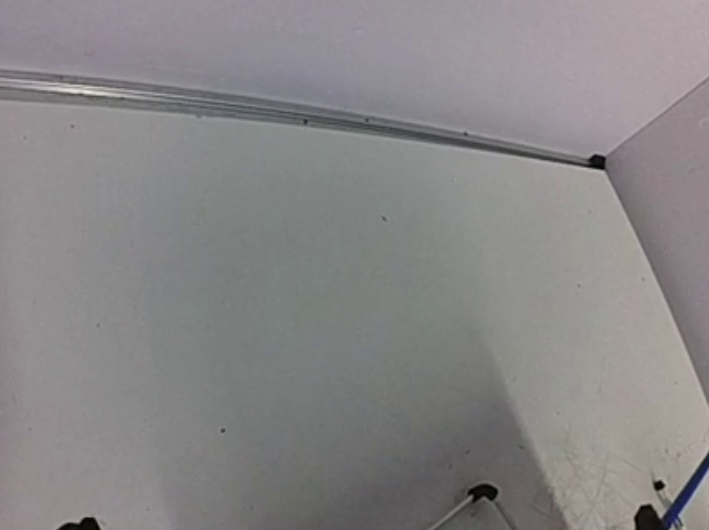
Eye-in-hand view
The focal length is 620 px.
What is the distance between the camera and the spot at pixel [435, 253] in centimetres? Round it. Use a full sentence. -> The spot at pixel [435, 253] is at a depth of 58 cm.
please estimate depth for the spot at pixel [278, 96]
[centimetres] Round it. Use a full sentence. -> Along the camera's viewing axis, the spot at pixel [278, 96] is 58 cm out.
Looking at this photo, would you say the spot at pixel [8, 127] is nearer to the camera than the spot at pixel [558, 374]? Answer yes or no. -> yes
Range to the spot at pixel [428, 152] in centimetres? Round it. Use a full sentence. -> The distance between the lens and the spot at pixel [428, 152] is 65 cm.
